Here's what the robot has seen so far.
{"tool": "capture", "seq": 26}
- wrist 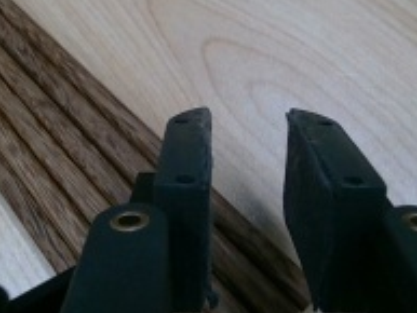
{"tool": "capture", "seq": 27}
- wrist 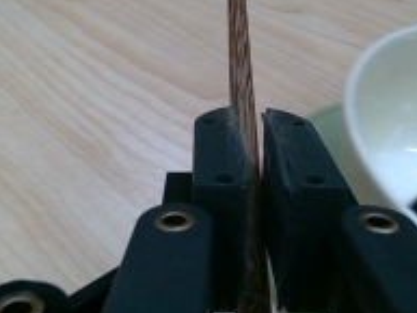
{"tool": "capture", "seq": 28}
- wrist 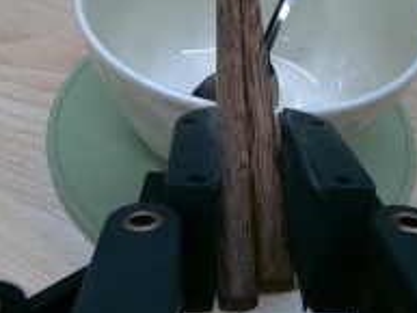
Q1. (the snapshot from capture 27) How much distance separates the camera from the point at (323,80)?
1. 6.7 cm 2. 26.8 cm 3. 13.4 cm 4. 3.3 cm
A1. 2. 26.8 cm

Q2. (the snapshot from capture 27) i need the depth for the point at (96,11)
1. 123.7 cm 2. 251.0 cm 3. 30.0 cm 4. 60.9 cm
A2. 3. 30.0 cm

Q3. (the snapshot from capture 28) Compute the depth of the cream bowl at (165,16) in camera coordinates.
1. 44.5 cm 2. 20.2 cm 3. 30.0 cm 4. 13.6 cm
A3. 2. 20.2 cm

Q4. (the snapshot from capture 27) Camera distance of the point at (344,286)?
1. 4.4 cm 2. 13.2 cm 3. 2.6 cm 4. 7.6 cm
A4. 4. 7.6 cm

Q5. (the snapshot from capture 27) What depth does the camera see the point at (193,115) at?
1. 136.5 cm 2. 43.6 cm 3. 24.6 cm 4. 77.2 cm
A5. 3. 24.6 cm

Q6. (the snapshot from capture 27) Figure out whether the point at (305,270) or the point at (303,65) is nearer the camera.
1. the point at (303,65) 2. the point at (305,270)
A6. 2. the point at (305,270)

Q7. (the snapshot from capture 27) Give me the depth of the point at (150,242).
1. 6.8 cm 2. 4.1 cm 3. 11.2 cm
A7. 1. 6.8 cm

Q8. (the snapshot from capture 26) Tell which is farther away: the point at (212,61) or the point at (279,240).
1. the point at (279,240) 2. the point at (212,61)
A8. 2. the point at (212,61)

